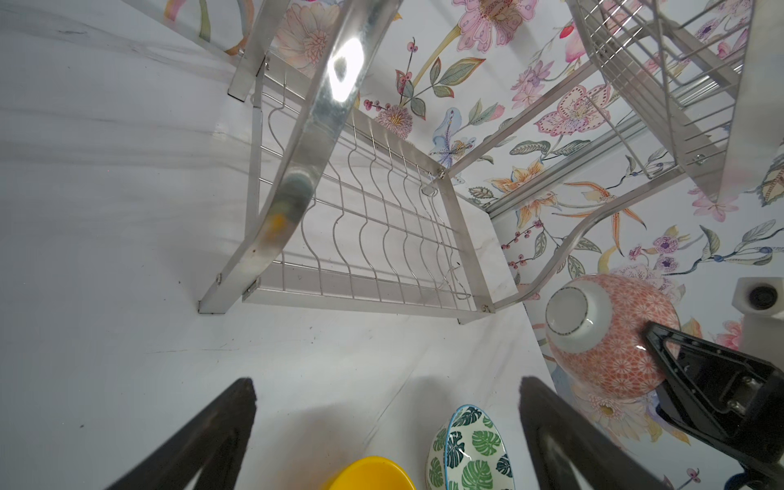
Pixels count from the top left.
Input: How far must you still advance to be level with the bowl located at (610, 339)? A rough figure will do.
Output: 11 cm
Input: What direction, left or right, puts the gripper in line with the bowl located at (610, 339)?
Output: right
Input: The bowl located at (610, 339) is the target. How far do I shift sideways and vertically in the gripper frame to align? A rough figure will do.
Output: right 19 cm / down 9 cm
